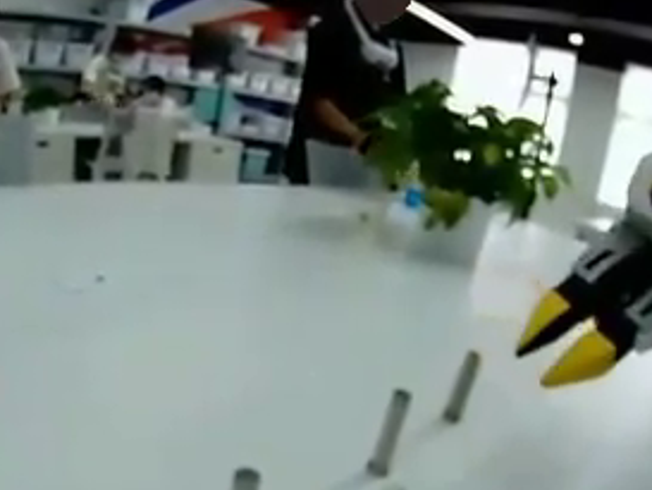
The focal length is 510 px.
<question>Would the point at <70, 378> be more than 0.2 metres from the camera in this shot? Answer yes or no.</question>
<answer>Yes.</answer>
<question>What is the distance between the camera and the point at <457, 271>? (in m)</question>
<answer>About 0.872 metres.</answer>
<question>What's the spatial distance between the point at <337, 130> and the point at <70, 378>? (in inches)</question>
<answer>About 52.7 inches.</answer>
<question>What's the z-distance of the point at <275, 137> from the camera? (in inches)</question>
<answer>About 210.7 inches.</answer>
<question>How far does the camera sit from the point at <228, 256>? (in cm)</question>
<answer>About 69.2 centimetres.</answer>
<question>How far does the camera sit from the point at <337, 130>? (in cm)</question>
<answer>About 156.3 centimetres.</answer>
